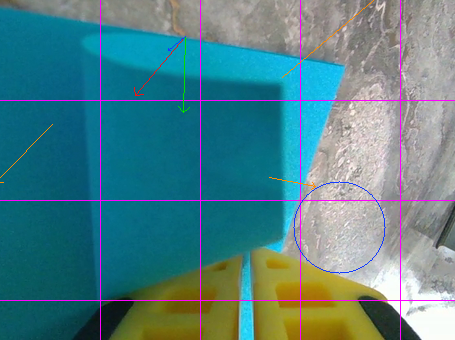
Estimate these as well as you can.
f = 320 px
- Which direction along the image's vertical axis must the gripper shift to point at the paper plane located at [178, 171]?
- Up.
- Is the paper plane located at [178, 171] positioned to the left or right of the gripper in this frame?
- Left.
